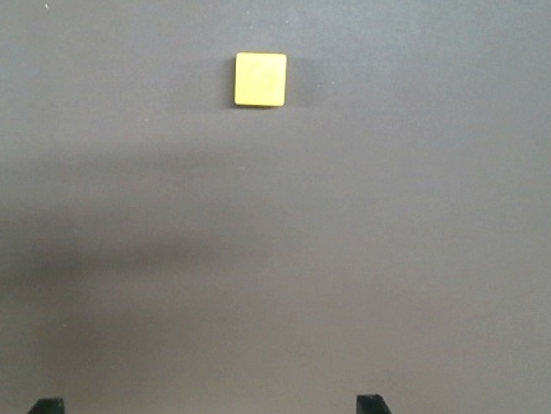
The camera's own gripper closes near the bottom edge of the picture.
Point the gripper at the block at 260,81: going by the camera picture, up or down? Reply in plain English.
Move the hand up.

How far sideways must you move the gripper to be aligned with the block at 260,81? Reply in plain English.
Should be 0.030 m to the right.

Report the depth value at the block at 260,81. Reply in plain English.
Somewhere near 0.486 m.

